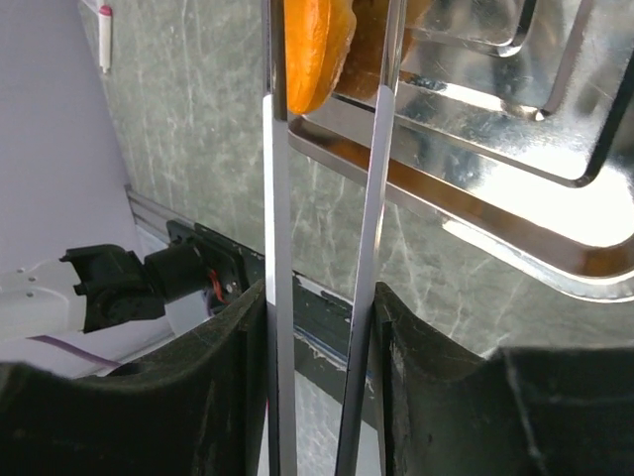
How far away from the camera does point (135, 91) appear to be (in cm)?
55.4

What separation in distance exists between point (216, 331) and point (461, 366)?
0.054 metres

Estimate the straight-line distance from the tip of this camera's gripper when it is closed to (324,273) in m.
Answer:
0.196

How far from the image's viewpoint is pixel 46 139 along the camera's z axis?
0.657 metres

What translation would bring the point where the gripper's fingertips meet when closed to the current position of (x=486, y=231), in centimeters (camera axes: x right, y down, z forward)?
(7.9, -2.1, 5.3)

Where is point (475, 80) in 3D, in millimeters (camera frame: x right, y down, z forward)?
(72, -71, 190)

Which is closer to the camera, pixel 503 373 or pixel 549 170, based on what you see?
pixel 503 373

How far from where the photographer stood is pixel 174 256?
0.497 m

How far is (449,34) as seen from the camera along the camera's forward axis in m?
0.192

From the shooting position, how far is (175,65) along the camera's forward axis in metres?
0.434

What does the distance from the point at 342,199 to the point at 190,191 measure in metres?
0.281

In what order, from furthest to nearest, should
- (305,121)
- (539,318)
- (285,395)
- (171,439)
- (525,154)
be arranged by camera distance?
(305,121) > (539,318) > (525,154) > (285,395) > (171,439)

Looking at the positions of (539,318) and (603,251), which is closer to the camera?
(603,251)

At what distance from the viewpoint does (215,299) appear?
533 millimetres

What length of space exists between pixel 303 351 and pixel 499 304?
0.229 meters

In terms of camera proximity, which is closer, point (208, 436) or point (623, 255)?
point (208, 436)

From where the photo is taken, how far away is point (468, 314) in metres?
0.241

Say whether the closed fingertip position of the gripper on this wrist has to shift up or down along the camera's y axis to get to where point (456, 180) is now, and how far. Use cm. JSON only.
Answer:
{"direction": "up", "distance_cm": 4.7}

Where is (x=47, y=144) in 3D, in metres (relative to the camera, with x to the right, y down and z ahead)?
(-0.403, -0.140, 0.660)

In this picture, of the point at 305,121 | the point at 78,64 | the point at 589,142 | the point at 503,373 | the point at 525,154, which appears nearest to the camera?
the point at 503,373

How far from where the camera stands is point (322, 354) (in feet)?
1.246

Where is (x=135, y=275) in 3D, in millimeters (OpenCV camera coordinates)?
(-188, 39, 456)

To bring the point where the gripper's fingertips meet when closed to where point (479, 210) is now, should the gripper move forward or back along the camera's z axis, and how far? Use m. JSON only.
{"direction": "forward", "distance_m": 0.058}

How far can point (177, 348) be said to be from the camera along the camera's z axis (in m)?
0.089

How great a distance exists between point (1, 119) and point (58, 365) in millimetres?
399

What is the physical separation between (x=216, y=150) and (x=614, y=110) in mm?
346

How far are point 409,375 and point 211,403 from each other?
3.4 centimetres
